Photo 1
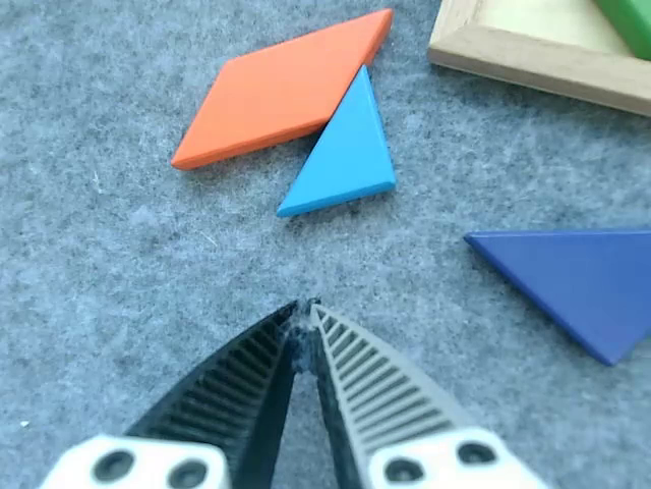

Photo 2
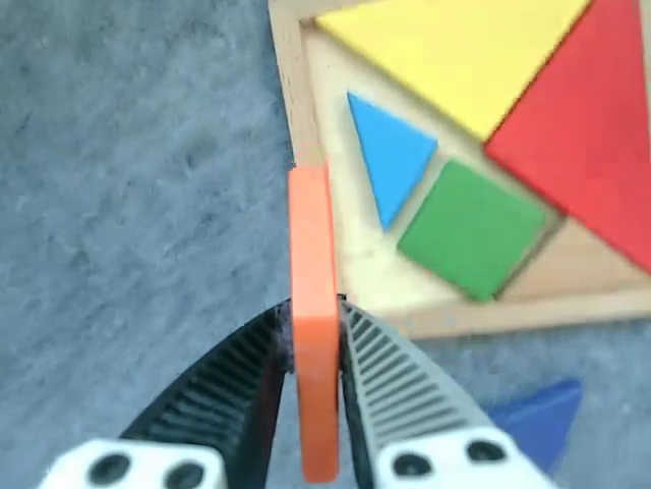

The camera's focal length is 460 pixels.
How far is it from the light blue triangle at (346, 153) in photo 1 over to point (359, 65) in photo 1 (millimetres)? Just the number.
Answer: 24
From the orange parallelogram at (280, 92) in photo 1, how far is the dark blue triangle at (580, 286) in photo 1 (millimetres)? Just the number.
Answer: 94
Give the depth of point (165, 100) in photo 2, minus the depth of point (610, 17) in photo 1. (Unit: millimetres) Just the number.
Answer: 54
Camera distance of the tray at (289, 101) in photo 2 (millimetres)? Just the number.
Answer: 160
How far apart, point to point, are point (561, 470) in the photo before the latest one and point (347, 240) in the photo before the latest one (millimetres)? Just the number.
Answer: 83
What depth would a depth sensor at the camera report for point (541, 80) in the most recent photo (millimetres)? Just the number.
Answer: 144
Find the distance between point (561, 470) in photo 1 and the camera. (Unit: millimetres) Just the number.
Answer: 121
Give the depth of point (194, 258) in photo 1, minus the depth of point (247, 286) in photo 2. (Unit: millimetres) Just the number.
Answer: -39
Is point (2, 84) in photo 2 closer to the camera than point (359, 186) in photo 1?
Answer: no
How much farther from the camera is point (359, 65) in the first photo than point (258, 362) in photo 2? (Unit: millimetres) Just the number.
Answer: 25
